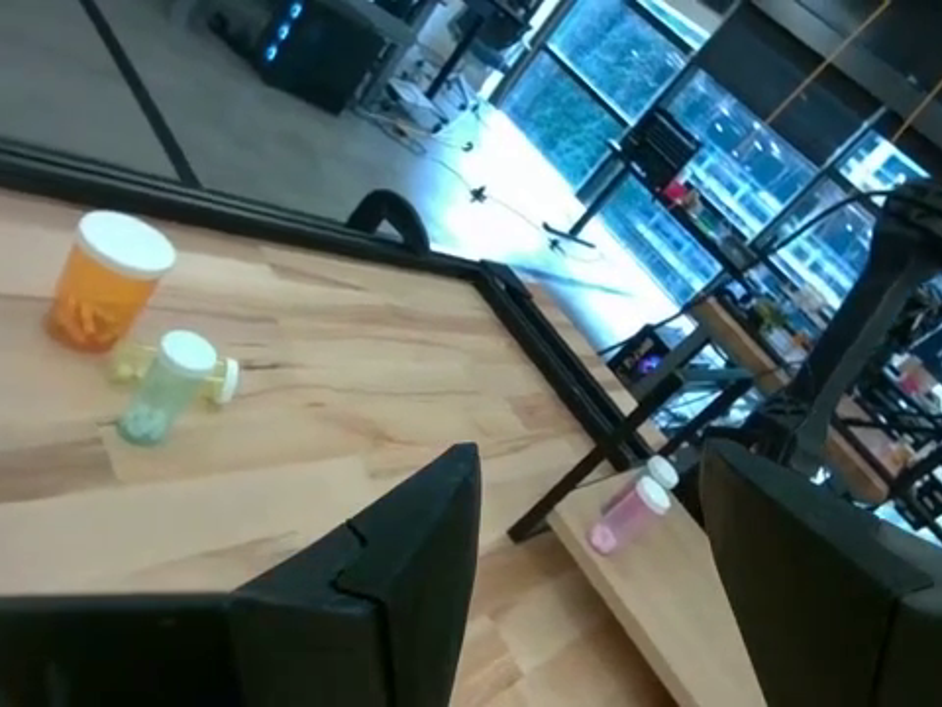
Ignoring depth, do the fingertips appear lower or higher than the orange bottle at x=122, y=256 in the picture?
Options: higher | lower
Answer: lower
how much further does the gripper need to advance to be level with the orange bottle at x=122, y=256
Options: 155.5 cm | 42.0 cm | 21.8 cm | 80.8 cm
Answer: 21.8 cm
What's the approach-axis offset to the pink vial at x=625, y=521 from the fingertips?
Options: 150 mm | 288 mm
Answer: 288 mm
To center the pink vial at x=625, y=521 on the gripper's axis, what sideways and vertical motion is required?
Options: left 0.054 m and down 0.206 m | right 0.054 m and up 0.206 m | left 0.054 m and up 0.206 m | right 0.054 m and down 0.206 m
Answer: right 0.054 m and down 0.206 m
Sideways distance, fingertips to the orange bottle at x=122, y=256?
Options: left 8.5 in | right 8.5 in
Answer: left 8.5 in
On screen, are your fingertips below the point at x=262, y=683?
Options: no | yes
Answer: no
